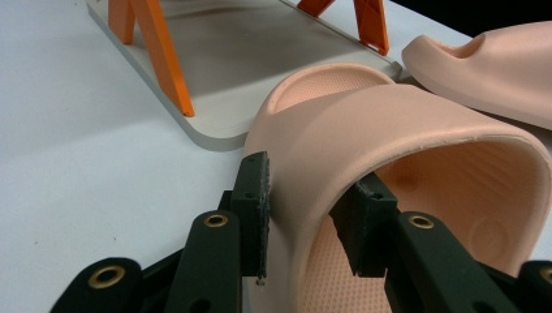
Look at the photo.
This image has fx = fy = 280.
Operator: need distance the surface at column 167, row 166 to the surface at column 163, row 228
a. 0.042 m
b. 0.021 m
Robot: a
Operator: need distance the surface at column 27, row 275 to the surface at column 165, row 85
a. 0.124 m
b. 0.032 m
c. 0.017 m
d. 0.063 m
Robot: a
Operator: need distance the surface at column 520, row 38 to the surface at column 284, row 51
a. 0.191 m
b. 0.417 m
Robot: a
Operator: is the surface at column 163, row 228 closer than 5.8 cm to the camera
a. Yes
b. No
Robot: b
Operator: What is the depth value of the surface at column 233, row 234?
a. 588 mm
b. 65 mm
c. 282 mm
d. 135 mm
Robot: b
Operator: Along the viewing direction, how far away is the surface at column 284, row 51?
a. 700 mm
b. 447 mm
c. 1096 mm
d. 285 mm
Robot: d
